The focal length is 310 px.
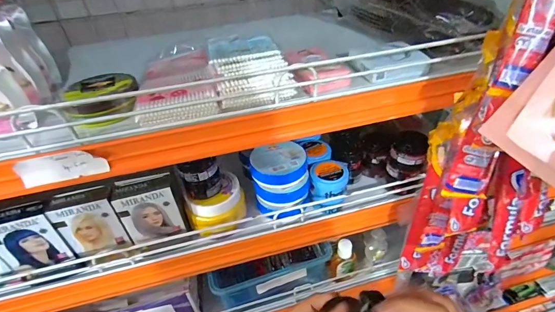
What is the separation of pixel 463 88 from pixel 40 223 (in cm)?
49.7

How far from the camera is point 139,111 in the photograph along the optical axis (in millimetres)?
287

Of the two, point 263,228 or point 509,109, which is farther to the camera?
point 263,228

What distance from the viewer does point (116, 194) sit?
1.170ft

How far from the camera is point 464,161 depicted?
0.326 m

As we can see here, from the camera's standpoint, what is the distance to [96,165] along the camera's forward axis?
295mm

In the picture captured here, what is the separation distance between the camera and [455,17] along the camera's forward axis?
36.3 cm

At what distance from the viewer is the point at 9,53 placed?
1.003ft

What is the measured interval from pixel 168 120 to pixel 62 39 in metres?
0.405

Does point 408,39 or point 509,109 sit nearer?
point 509,109

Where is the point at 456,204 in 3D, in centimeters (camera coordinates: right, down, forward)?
(20.7, 5.7, 35.9)

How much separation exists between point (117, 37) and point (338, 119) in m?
0.473

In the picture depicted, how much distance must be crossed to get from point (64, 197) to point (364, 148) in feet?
1.397

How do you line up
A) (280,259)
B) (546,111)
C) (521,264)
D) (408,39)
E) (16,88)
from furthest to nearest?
(521,264) > (280,259) > (408,39) > (16,88) > (546,111)

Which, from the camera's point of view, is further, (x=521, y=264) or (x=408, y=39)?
(x=521, y=264)

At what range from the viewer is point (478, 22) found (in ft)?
1.151

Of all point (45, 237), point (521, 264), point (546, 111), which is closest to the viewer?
point (546, 111)

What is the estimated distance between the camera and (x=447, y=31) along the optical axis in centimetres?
36.9

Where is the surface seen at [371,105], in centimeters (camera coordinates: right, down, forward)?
(11.2, -6.0, 37.0)

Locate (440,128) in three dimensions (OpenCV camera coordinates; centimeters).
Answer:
(20.2, -3.4, 38.6)

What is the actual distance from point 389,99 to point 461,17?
0.406 ft

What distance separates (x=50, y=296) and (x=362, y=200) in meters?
0.488

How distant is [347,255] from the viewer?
53.0cm
